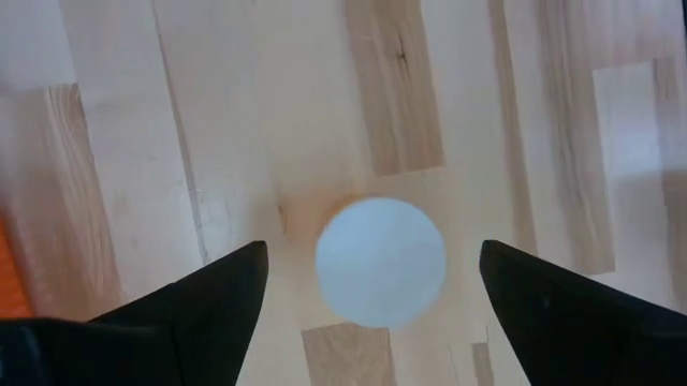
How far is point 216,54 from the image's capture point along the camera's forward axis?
0.174 meters

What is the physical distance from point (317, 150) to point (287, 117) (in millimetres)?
23

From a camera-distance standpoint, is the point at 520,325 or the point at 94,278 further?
the point at 94,278

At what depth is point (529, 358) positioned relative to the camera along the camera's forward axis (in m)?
0.083

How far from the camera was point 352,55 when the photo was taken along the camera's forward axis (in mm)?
178

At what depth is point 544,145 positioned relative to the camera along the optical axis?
185mm

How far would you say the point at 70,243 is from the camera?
0.578 ft

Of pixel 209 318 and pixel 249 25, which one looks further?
pixel 249 25

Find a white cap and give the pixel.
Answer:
(380, 261)

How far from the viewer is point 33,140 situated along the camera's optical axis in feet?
0.565

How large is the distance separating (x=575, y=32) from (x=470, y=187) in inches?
3.91

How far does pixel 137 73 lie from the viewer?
0.567 feet

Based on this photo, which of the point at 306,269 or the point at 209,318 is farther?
the point at 306,269

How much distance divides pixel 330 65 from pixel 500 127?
95 mm

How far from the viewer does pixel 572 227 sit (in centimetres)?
18.9

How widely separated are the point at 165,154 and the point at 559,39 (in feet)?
0.704

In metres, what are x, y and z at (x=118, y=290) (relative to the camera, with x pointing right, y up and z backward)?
(-0.118, -0.049, -0.179)

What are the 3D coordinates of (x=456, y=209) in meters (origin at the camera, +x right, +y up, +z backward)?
(0.059, -0.007, -0.185)
